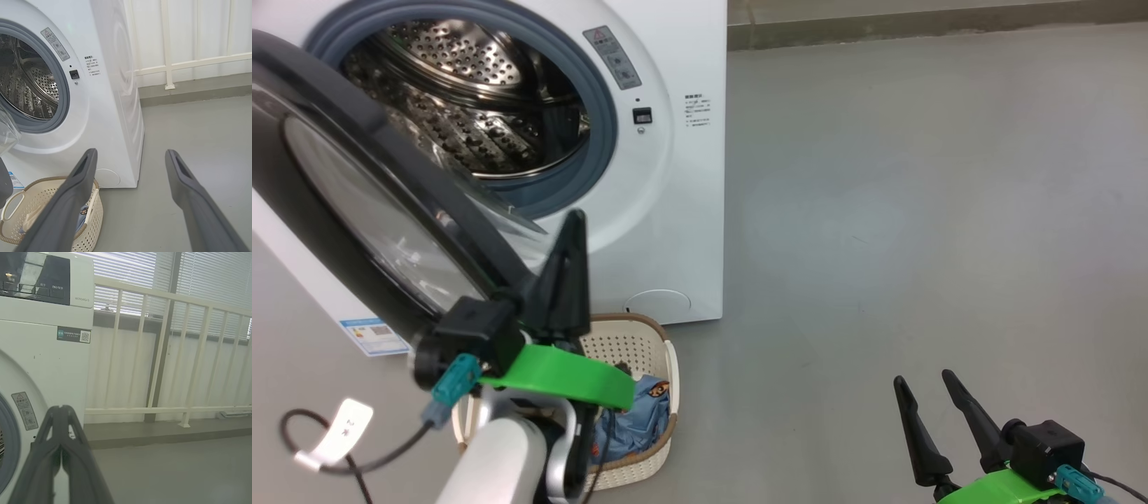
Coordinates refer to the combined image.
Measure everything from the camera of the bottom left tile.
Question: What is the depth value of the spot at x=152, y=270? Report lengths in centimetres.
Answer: 146.5 cm

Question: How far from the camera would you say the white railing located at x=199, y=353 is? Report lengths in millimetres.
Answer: 1562 mm

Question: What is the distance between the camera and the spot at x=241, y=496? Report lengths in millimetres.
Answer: 1117 mm

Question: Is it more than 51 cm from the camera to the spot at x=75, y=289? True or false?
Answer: false

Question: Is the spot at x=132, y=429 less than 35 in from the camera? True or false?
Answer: false

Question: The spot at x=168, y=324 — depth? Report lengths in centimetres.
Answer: 145.2 cm

